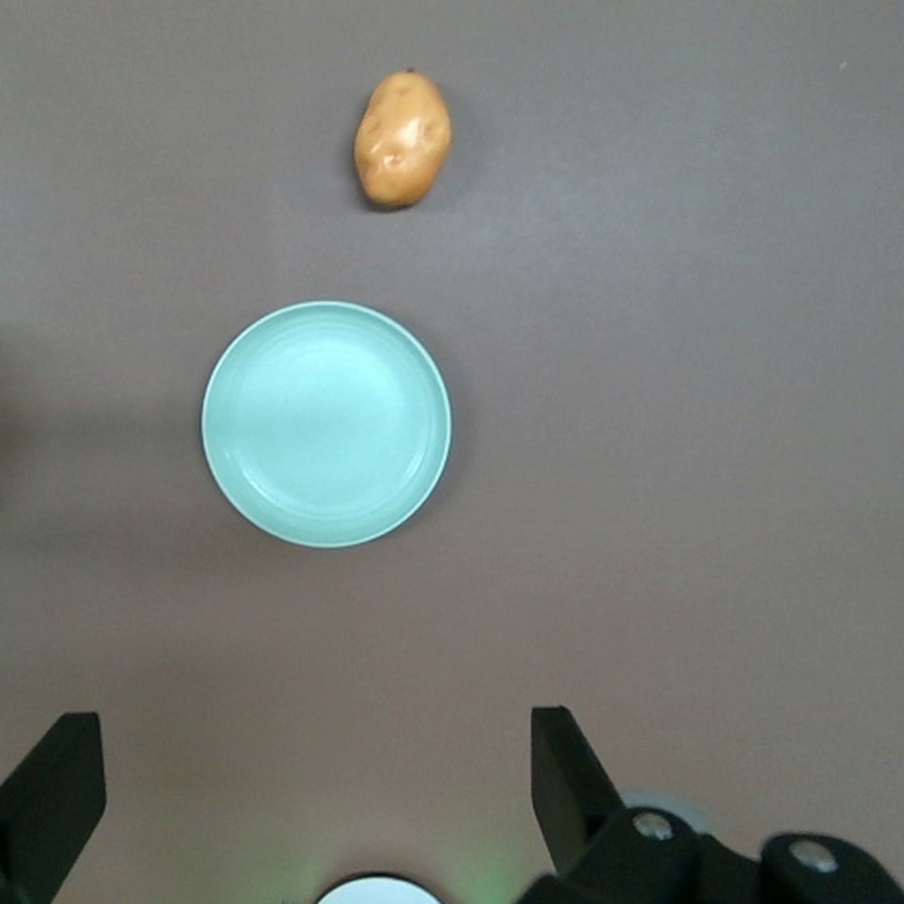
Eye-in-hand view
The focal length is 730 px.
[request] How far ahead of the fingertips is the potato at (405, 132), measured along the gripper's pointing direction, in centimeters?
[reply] Looks like 38.4 cm.
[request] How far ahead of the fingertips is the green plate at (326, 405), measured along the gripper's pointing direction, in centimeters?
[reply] Looks like 44.4 cm.
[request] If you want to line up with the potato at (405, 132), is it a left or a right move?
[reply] Right for the potato at (405, 132).
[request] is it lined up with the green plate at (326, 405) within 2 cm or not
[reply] no
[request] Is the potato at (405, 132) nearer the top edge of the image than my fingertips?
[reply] Yes.
